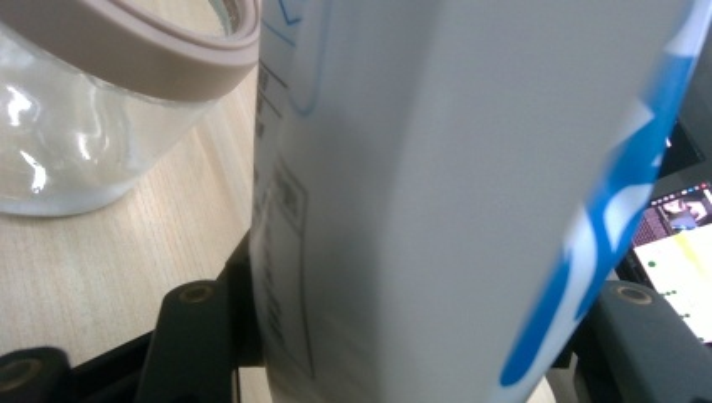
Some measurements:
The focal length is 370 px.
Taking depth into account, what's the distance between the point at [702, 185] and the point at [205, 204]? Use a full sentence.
The vector from the point at [702, 185] to the point at [205, 204] has a length of 174.9 centimeters.

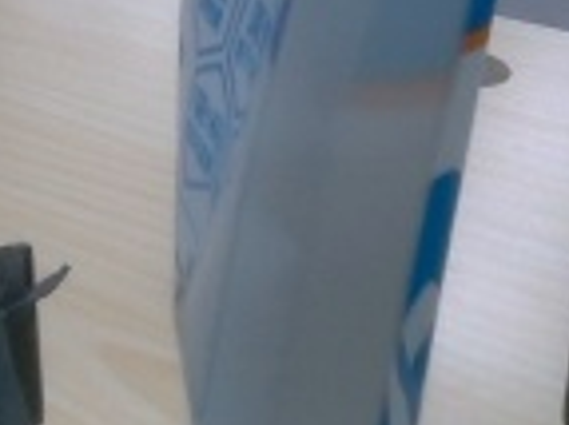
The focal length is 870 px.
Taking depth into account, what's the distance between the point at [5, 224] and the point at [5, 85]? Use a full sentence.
The vector from the point at [5, 224] to the point at [5, 85] has a length of 11.2 centimeters.

